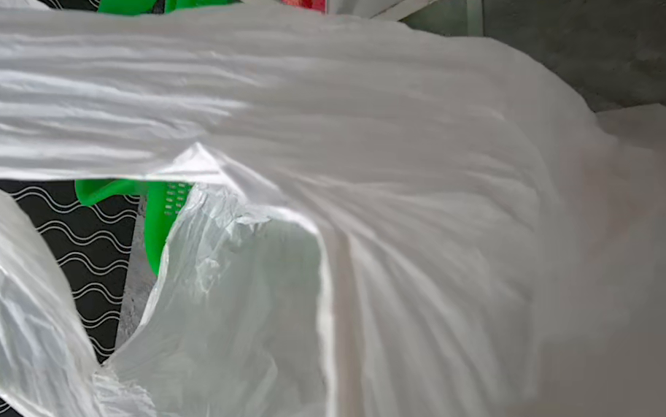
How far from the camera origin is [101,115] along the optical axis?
0.085m

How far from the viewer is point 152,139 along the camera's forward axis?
0.086 m

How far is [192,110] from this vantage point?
0.087m

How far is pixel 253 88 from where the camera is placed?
92 mm

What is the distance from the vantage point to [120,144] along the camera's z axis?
85 mm

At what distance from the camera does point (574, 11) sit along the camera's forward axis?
356 mm

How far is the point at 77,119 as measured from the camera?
84 mm
